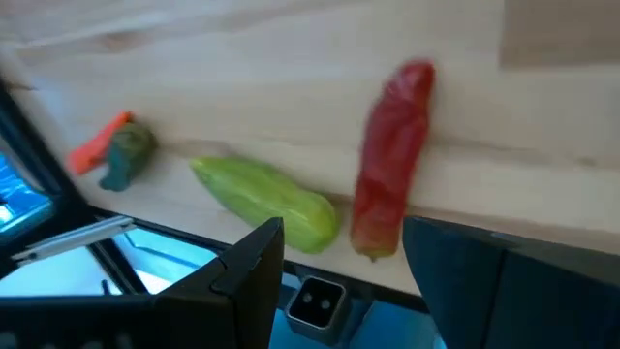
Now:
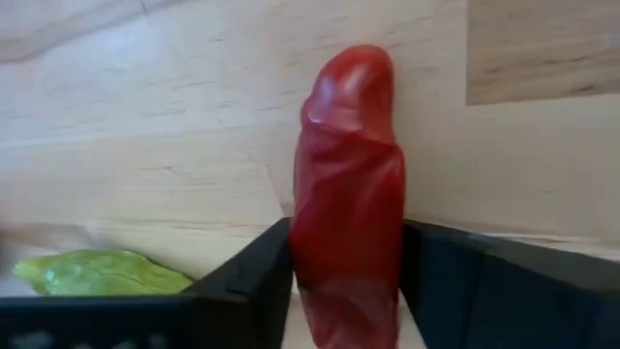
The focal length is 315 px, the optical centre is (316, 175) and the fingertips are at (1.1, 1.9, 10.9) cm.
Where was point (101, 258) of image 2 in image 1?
[242, 163]
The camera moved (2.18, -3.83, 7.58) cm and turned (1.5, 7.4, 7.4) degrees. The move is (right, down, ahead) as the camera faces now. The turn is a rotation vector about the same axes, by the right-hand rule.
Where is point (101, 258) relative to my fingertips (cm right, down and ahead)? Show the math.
In image 1: (242, 163)
Lens distortion: small
With the camera's turn undone = (242, 163) rotated by (-1.5, -7.4, -7.4) degrees = (197, 184)
Parallax in x = 197 − 101 = 96 px
Pixels from centre = 197 − 316 = -119 px
Depth = (focal length × move right − pixels from centre × move ahead) / parallax = (315 × 2.18 − (-119) × 7.58) / 96 = (686.7 − (-902.02)) / 96 = 1588.72 / 96 = 16.5 cm
Right of the camera ≈ -11.4 cm
Down from the camera ≈ 4.4 cm
Offset = (right, down, depth) − fingertips = (-11.4, 4.4, 16.5) − (1.1, 1.9, 10.9) = (-12.5, 2.5, 5.6) cm
Is that point where the fingertips would close? no
